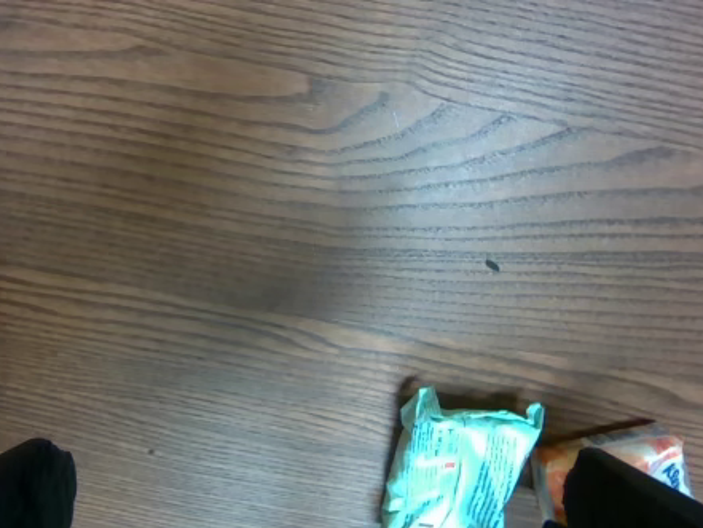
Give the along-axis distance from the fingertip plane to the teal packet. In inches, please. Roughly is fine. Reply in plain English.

Along the tool axis, the teal packet sits beyond the tool tip by 5 in.

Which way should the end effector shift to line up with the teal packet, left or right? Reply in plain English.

With the gripper as reference, the teal packet sits to the right.

